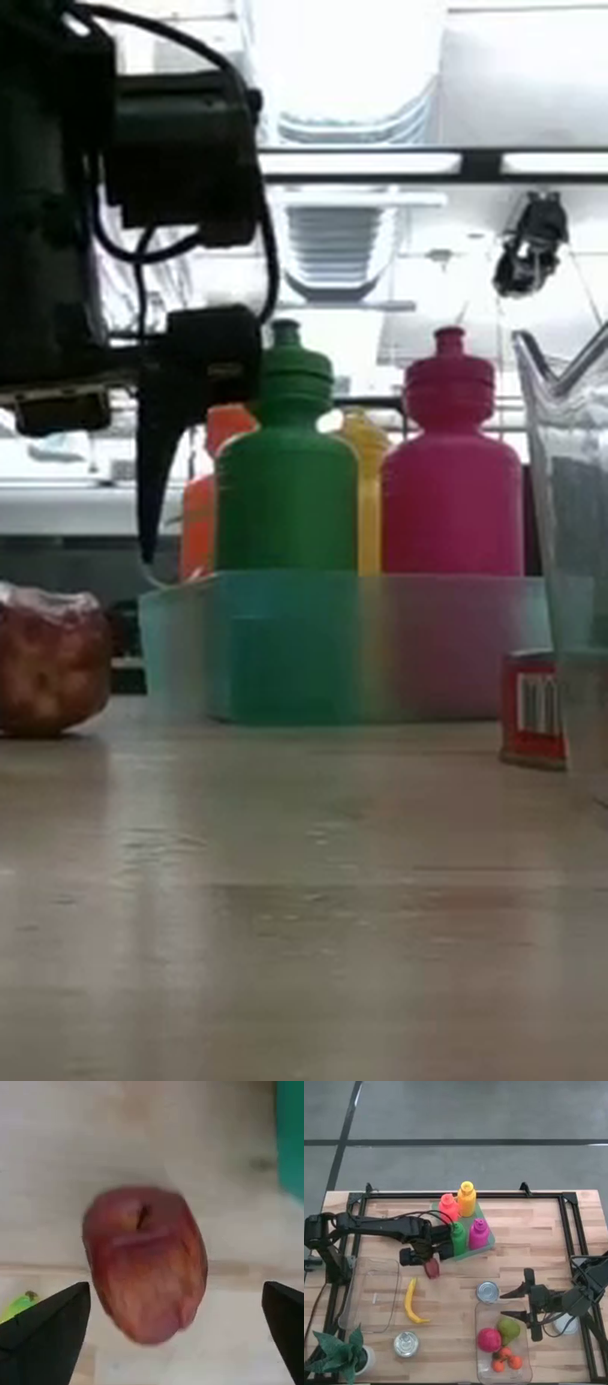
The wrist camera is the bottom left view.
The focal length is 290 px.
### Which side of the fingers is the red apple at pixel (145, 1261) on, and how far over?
Roughly 1.3 cm left for the red apple at pixel (145, 1261).

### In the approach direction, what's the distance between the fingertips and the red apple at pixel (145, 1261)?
1.1 cm from the fingertips.

